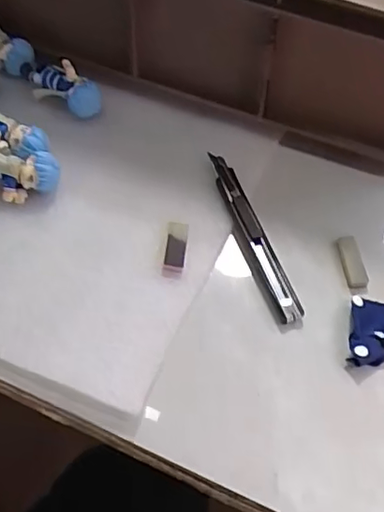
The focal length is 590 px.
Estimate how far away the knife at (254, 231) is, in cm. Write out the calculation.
Edge pixels: (208, 152), (294, 323)
Real span across the view ≈ 13.0 cm
Span in pixels = √((294 − 208)² + (323 − 152)²) = 191 px
Distance from the camera = focal length × real span / span in pixels = 590 × 13.0 / 191 = 40.2 cm
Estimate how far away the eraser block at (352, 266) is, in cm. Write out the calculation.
Edge pixels: (343, 236), (360, 289)
Real span across the view ≈ 3.7 cm
Span in pixels = √((360 − 343)² + (289 − 236)²) = 56 px
Distance from the camera = focal length × real span / span in pixels = 590 × 3.7 / 56 = 39.0 cm
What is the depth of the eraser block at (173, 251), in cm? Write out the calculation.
Edge pixels: (179, 222), (172, 275)
Real span across the view ≈ 3.5 cm
Span in pixels = √((179 − 172)² + (275 − 222)²) = 53 px
Distance from the camera = focal length × real span / span in pixels = 590 × 3.5 / 53 = 39.0 cm
